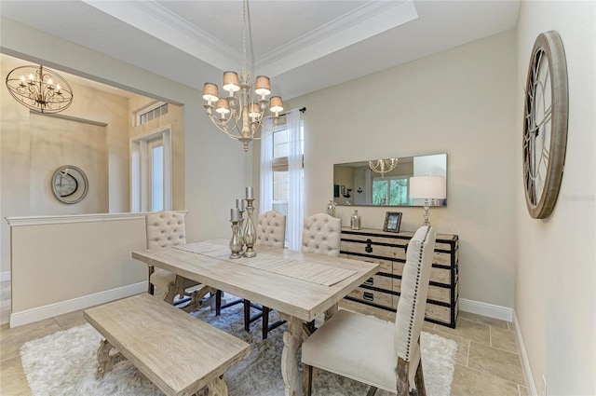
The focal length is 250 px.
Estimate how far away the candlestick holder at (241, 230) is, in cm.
223.6
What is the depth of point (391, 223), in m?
3.018
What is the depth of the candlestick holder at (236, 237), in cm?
220.5
